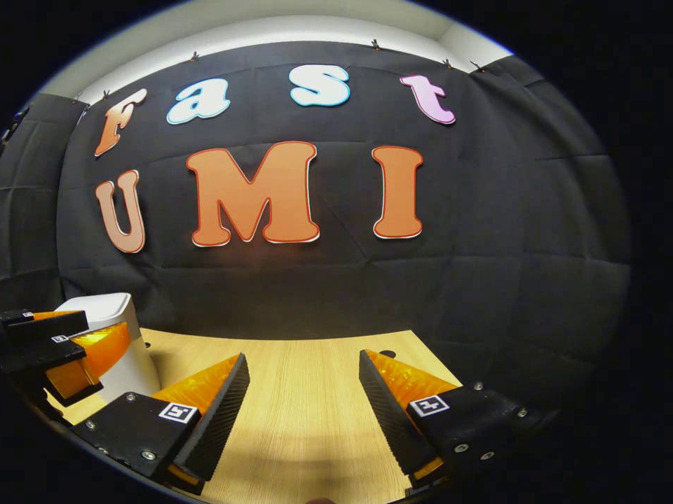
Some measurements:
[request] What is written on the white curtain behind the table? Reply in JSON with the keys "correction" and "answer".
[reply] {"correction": "The curtain is black, not white.", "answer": "Fast UMI"}
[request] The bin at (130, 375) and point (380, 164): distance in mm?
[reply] 845
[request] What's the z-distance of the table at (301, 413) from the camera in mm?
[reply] 359
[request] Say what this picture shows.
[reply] A fisheye view over black and orange gripper fingers shows a light wooden table in front of a black curtain with the words "Fast UMI" on it.
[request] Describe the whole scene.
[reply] A light wood table stands in front of a black curtain that carries large cut-out letters in orange, blue and pink. Two black gripper fingers with orange parts and small square markers reach in from the bottom, with a similar black and orange device at the left. Behind that device is a white container, and the wide-angle lens leaves dark, curved edges around the view.
